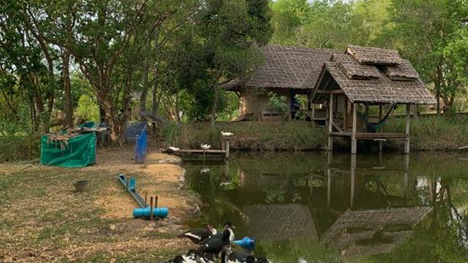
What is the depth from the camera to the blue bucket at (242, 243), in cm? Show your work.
Opposite edges: (232, 240), (255, 246)
Real size across the view ≈ 34.6 cm
Apparent size = √((255 − 232)² + (246 − 240)²) = 24 px
Focal length ≈ 430 px
Distance from the camera = focal length × real size ÷ apparent size = 430 × 34.6 ÷ 24 = 619.9 cm
